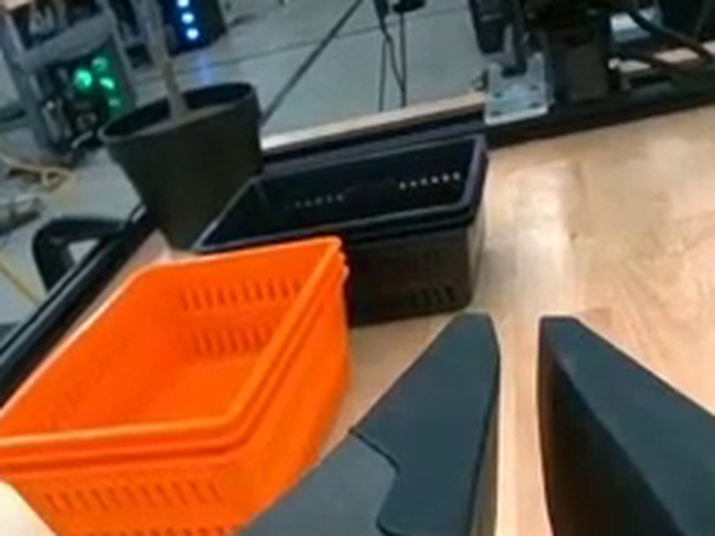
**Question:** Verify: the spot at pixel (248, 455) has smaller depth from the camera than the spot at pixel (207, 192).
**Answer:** Yes

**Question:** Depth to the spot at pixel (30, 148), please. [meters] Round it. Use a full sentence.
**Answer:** Judging by eye, the spot at pixel (30, 148) is 4.19 meters from the camera.

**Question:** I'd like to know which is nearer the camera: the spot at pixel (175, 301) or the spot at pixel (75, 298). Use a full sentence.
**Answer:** Measured from the camera, the closer of the spot at pixel (175, 301) and the spot at pixel (75, 298) is the spot at pixel (175, 301).

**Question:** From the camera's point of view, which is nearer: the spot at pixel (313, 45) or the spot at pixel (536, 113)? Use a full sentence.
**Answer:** In the depth comparison of the spot at pixel (313, 45) and the spot at pixel (536, 113), the closer one is the spot at pixel (536, 113).

